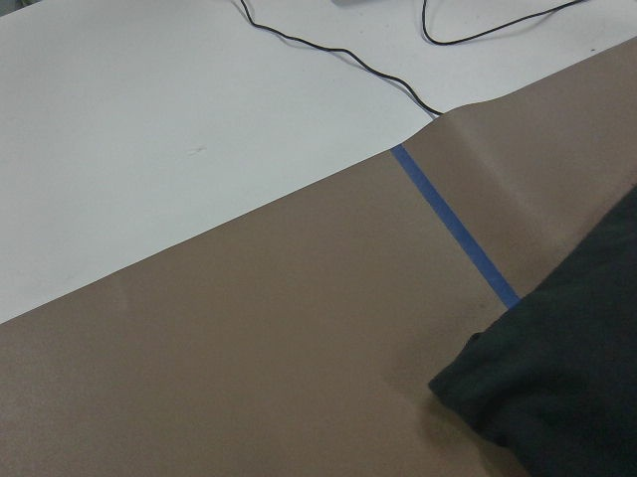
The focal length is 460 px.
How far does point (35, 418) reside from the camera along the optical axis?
29.9 cm

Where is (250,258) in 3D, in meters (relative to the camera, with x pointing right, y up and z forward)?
(-0.050, -0.013, 0.335)

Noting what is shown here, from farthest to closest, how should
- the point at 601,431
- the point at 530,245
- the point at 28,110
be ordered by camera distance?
the point at 28,110 → the point at 530,245 → the point at 601,431

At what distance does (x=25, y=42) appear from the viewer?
72.2 cm

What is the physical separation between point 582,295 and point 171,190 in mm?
415

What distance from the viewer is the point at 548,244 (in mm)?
303

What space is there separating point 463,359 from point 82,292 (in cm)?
27.1

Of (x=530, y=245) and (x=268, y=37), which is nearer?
(x=530, y=245)

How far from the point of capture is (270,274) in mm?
326

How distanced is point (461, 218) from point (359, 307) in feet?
0.316

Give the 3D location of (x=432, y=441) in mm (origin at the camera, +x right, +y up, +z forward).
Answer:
(63, -111, 257)

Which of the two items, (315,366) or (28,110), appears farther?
(28,110)

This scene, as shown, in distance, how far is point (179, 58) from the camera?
2.112ft

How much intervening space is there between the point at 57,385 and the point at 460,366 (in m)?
0.261

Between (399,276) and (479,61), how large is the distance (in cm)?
36.7

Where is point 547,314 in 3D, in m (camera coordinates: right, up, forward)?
(0.127, -0.041, 0.256)

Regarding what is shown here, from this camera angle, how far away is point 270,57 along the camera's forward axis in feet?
2.017

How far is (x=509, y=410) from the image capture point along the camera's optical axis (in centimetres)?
24.6

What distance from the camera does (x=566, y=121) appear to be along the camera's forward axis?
352 mm

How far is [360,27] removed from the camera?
0.618 meters

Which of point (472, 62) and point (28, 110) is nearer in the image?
point (472, 62)

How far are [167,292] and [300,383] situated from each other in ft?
0.389

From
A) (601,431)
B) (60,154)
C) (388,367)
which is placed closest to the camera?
(601,431)
